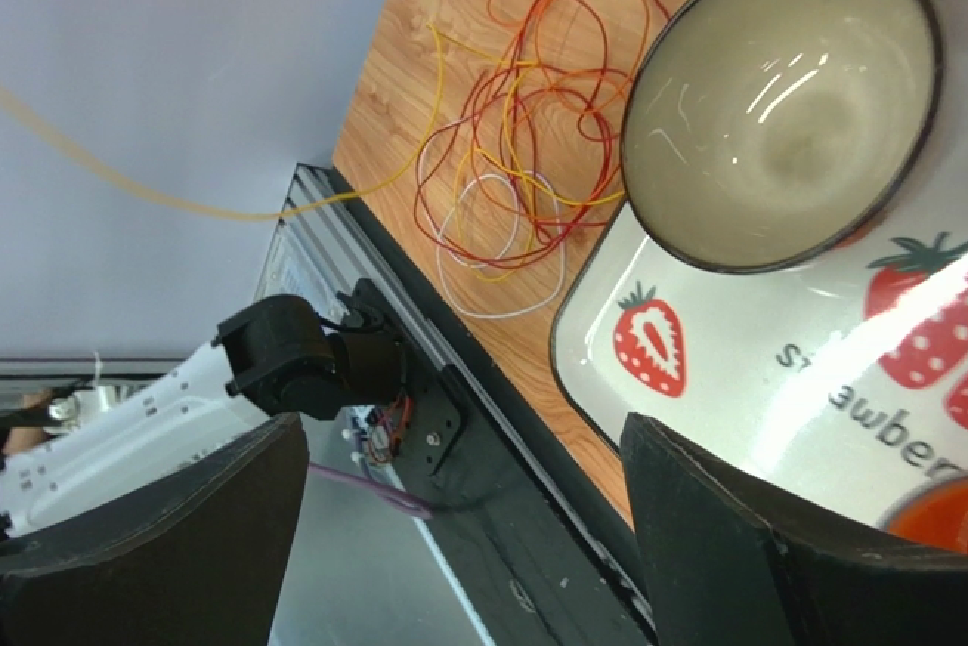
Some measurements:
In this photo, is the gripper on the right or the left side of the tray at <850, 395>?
left
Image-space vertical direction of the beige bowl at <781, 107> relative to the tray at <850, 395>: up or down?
up
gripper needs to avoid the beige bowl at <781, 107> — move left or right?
left
